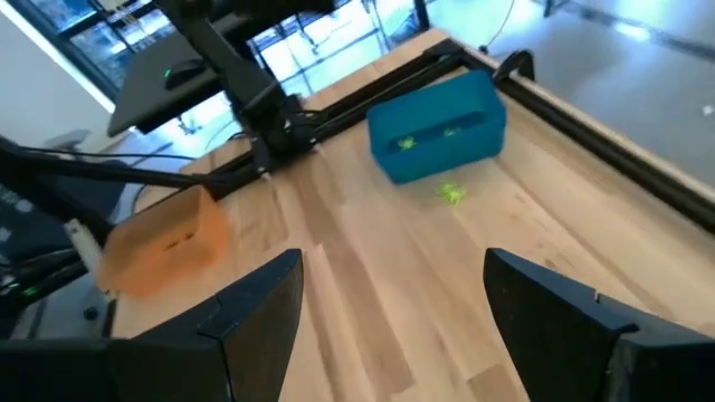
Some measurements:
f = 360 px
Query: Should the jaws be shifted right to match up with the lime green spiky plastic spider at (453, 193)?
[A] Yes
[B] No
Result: A
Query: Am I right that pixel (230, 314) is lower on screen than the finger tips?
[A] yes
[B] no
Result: A
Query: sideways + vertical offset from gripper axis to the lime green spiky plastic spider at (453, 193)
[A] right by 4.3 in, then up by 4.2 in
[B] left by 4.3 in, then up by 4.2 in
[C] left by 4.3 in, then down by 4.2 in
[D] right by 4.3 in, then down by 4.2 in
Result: D
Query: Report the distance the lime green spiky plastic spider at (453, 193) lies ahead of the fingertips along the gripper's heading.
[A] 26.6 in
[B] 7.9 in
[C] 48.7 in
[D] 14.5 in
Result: D
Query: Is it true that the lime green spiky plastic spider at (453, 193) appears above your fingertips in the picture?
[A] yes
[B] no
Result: A
